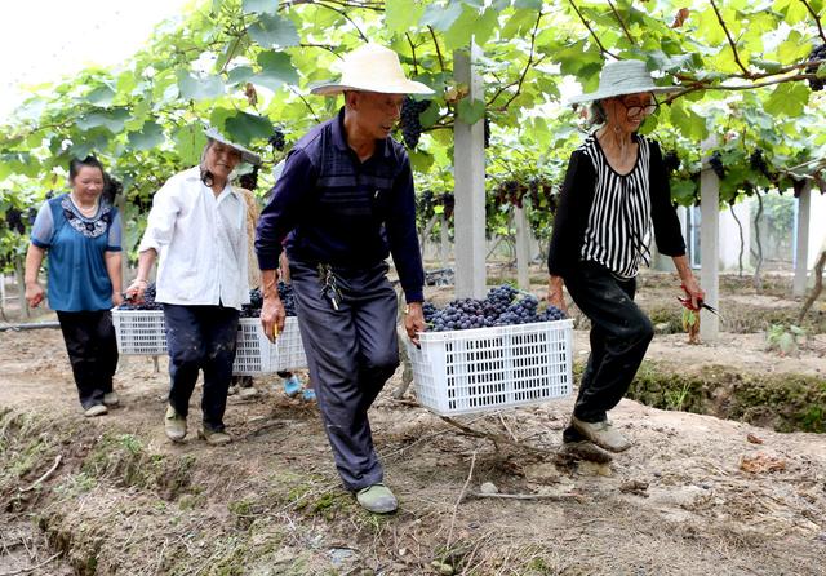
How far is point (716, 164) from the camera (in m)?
7.871
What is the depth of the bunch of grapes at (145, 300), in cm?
548.4
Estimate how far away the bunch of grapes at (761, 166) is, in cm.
835.2
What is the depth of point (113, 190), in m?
8.504
